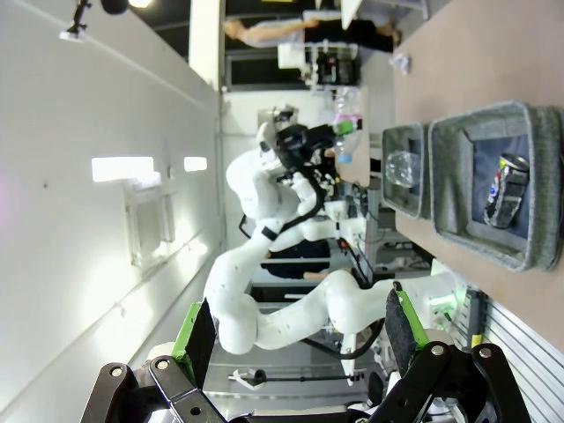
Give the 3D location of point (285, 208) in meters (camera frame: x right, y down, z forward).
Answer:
(0.012, -0.026, 0.846)

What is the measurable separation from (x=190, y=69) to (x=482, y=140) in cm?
455.7

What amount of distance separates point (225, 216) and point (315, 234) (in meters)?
4.076

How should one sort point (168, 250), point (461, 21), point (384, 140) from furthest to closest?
1. point (168, 250)
2. point (384, 140)
3. point (461, 21)

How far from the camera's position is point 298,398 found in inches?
125.74

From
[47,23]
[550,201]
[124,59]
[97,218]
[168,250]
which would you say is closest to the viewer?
[550,201]

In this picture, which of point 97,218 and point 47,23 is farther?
point 97,218

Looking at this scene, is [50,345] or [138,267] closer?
[50,345]

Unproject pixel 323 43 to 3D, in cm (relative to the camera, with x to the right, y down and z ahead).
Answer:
(43.7, -176.1, 290.8)

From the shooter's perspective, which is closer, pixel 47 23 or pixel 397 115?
pixel 397 115

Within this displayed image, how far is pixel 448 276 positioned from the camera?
89.6 centimetres

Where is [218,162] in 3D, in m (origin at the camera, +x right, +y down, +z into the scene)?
(-1.110, -1.005, 5.696)

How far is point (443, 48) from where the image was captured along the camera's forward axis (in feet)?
1.961

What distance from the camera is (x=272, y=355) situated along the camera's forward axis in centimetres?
389.3

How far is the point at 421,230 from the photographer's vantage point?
2.730 feet

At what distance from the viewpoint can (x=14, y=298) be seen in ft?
4.054

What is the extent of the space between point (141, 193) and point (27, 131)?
4.934ft

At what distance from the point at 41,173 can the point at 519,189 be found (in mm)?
2106

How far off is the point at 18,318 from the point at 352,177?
2.265 meters

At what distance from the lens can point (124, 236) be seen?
2.502 m

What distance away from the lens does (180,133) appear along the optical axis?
3904mm

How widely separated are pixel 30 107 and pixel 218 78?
185.72 inches

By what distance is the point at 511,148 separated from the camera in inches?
16.32
